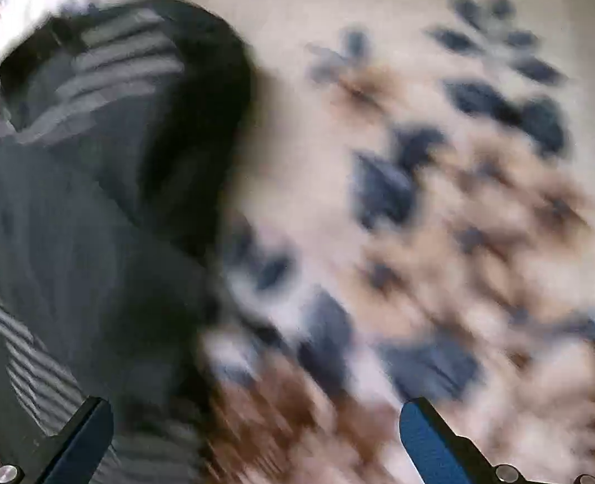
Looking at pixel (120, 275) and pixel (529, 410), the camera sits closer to pixel (529, 410).
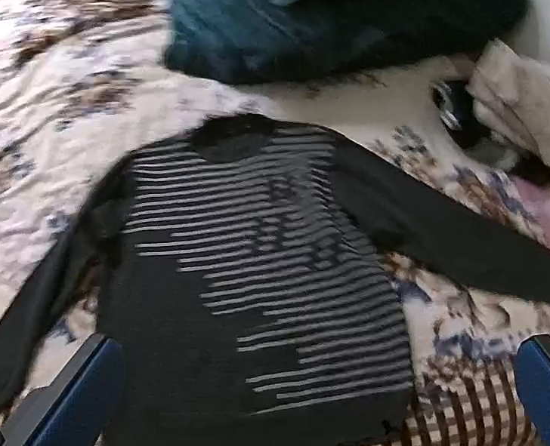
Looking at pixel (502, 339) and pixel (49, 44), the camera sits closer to pixel (502, 339).
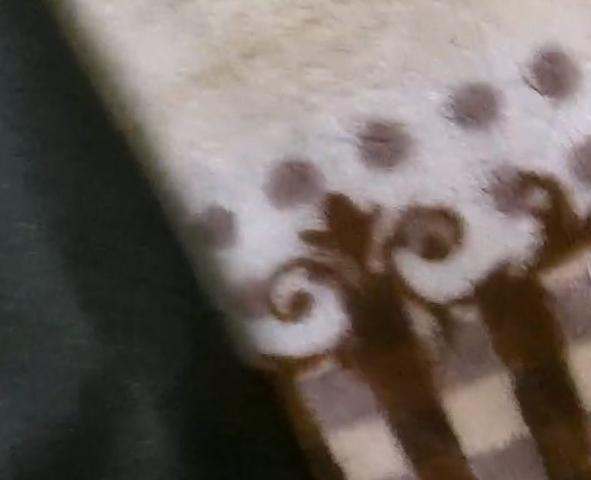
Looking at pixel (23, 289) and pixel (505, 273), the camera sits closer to pixel (505, 273).
